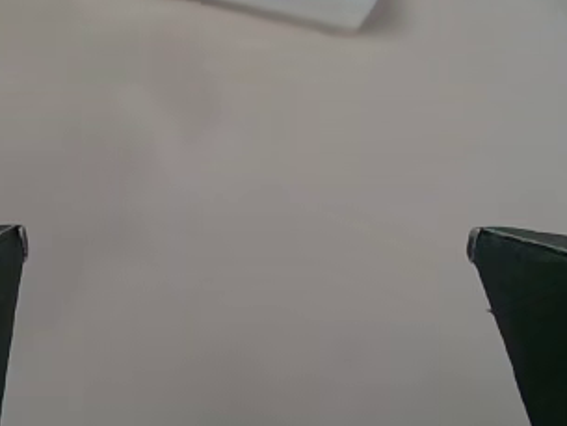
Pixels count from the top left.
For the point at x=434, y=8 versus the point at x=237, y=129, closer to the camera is the point at x=237, y=129.
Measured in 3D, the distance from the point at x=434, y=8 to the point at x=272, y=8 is 0.08 m.
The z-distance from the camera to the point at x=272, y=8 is 0.29 m.
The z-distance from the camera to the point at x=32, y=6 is 0.27 m.
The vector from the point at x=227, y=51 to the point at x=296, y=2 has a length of 0.03 m.
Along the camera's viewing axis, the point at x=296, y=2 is 0.29 m out.
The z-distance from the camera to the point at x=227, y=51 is 0.28 m.
